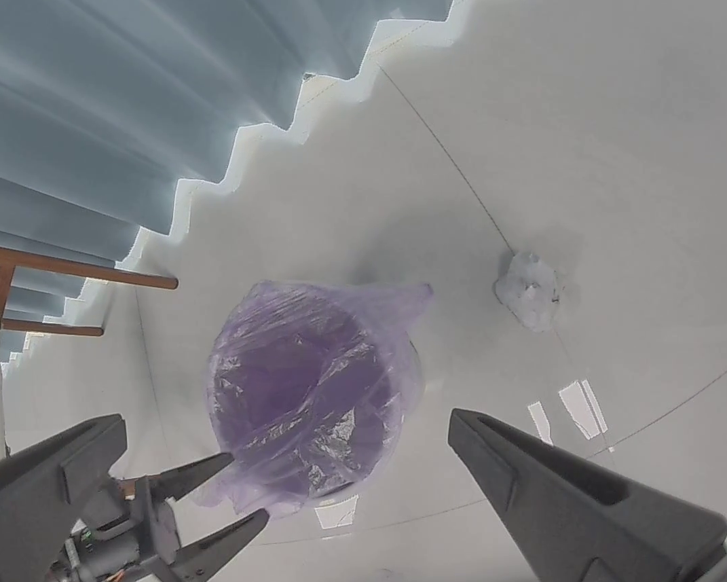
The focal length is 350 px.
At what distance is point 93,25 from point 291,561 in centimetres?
99.4

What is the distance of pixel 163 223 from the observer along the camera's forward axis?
737 millimetres

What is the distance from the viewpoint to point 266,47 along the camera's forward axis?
52.7 cm

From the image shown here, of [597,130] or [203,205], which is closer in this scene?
[597,130]

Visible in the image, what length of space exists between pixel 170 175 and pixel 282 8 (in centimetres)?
47.6

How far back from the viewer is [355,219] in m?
0.62

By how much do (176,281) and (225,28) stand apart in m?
0.56

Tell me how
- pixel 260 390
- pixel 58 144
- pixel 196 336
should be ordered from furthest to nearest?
pixel 196 336
pixel 58 144
pixel 260 390

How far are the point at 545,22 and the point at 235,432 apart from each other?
84.3 centimetres

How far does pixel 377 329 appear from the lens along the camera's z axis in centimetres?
32.2

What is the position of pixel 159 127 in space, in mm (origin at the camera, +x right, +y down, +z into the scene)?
(-366, -298, 527)

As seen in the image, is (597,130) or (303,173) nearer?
(597,130)

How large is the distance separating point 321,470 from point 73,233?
773mm

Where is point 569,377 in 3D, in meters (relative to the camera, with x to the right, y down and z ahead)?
(0.293, 0.124, 0.476)

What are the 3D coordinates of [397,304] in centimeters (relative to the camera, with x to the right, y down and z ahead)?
(3.3, 1.3, 34.3)

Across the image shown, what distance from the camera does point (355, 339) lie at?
324 millimetres

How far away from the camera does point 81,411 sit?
832mm

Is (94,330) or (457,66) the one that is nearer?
(457,66)

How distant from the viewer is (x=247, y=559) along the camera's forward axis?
1.952 ft

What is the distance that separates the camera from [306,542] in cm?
56.4

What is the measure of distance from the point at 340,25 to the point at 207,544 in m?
0.70

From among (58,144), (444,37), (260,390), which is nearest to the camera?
(260,390)

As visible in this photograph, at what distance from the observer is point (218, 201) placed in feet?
2.43
